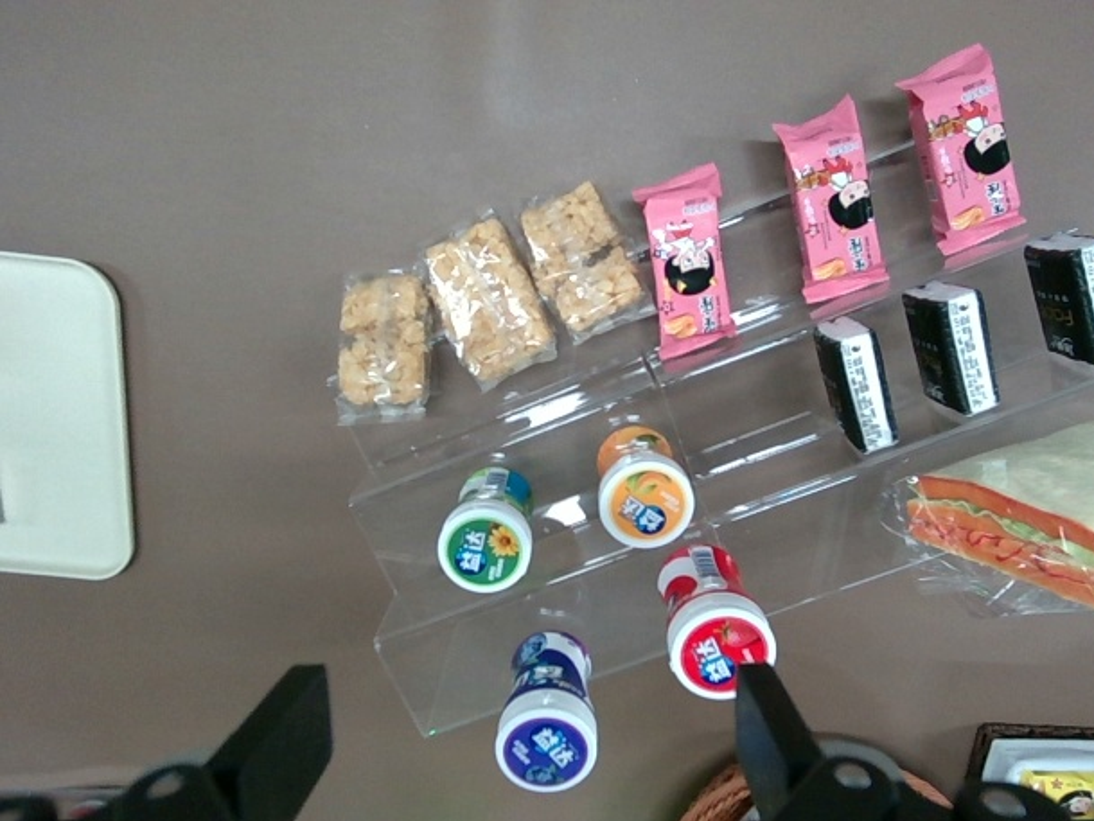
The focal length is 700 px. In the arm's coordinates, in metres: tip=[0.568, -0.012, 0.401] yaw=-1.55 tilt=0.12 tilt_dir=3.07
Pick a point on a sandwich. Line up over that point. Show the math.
Sandwich: pixel (1048, 511)
Spot straight below the gripper: (578, 372)
Gap right in the image ≈ 0.234 m
Gap up in the image ≈ -0.036 m
Image right, in the arm's axes = (cos(yaw), sin(yaw)) = (cos(-1.55), sin(-1.55)) = (0.021, -1.000)
Image up, in the arm's axes = (-sin(yaw), cos(yaw)) = (1.000, 0.021)
Move = gap right × image right + gap up × image up = 0.234 × (0.021, -1.000) + (-0.036) × (1.000, 0.021) = (-0.031, -0.235) m
New position = tip + move = (0.568, -0.012) + (-0.031, -0.235) = (0.537, -0.247) m
Length of the move = √((-0.031)² + (-0.235)²) = 0.237 m
Already lined up (within 0.02 m)? 0.237 ≥ 0.02, so no
